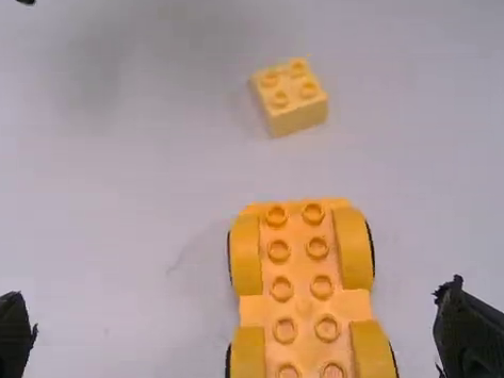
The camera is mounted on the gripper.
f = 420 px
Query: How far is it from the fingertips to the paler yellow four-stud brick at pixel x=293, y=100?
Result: 148 mm
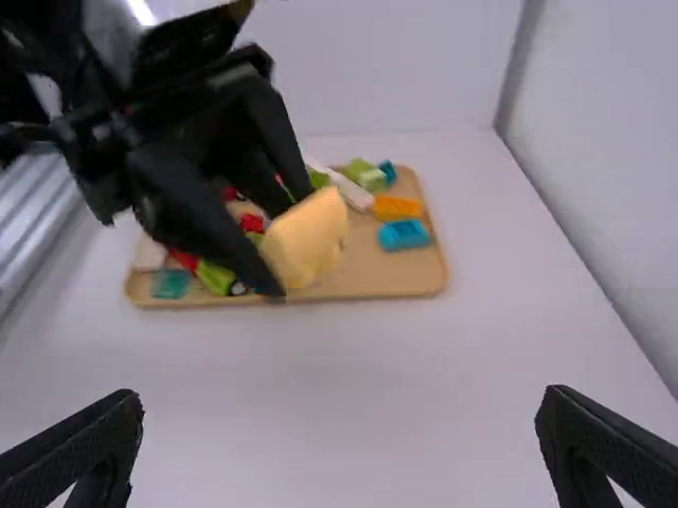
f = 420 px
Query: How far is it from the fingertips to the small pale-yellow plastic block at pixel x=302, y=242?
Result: 81 mm
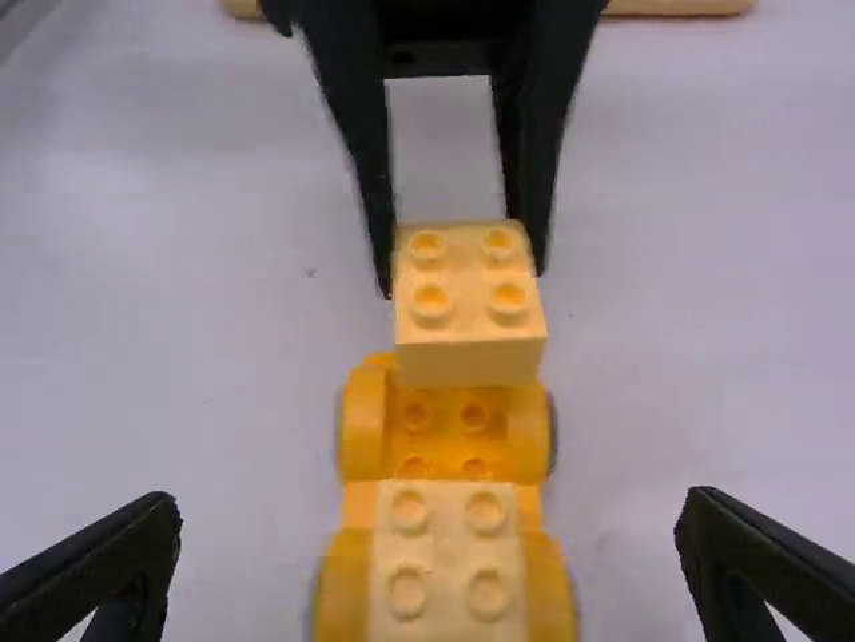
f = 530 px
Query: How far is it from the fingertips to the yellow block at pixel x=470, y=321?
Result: 40 mm
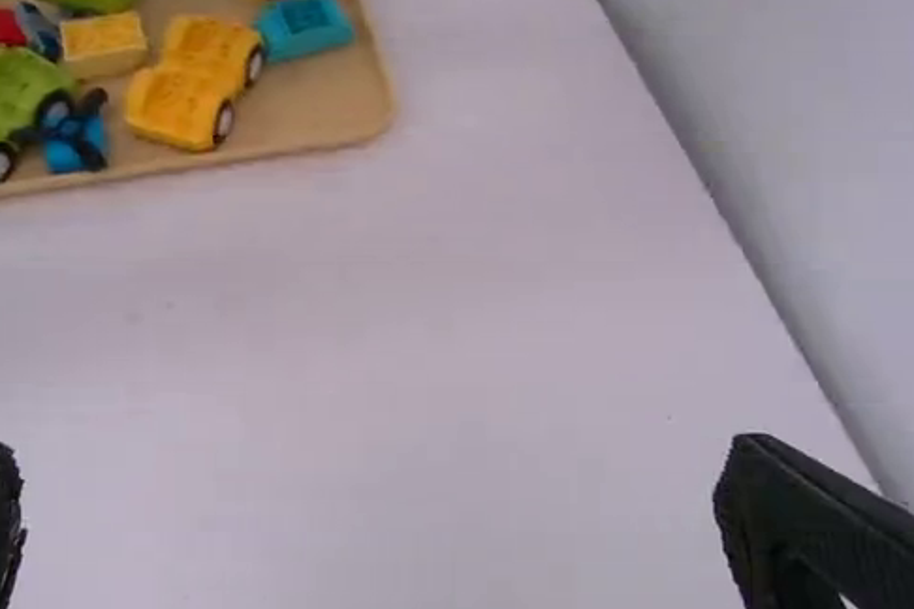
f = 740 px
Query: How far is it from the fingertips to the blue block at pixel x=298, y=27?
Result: 421 mm
